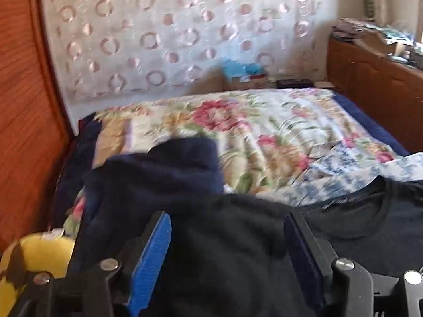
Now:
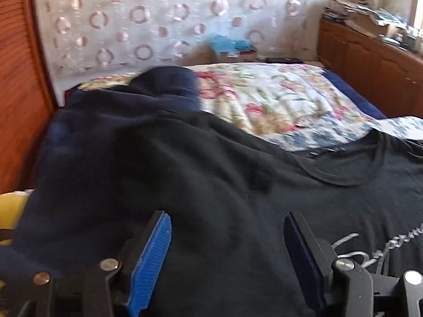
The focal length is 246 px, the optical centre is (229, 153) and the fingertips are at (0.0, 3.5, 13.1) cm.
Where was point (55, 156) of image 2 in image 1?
[90, 228]
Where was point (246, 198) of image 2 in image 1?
[267, 266]
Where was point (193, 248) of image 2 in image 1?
[223, 315]
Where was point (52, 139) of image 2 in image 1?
[85, 211]
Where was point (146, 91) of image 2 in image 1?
[170, 162]
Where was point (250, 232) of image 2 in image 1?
[269, 296]
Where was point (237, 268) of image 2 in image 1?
out of view
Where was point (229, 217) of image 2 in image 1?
[253, 287]
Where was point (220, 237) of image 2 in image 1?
[246, 305]
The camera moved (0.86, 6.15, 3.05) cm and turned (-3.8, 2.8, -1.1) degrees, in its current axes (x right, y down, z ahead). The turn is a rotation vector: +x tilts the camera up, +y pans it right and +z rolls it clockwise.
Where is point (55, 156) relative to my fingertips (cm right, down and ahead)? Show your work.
In image 1: (90, 228)
Lens distortion: too large to triangulate
Depth by eye ≈ 20.0 cm
Right of the camera ≈ -17.4 cm
Down from the camera ≈ 0.3 cm
From the fingertips = (right, down, depth) - fingertips = (-17.4, 0.3, 20.0) - (0.0, 3.5, 13.1) = (-17.4, -3.2, 6.9) cm
Is that point where the fingertips would close? no
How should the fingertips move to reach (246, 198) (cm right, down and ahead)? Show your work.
In image 1: (267, 266)
Lens distortion: too large to triangulate
Depth by eye ≈ 20.3 cm
Right of the camera = (x - centre x) × depth / focal length = (246 - 229) × 20.3 / 246 = 1.4 cm
Down from the camera = (y - centre y) × depth / focal length = (198 - 153) × 20.3 / 246 = 3.7 cm
From the fingertips = (right, down, depth) - fingertips = (1.4, 3.7, 20.3) - (0.0, 3.5, 13.1) = (1.4, 0.2, 7.2) cm
Is that point where the fingertips would close? no
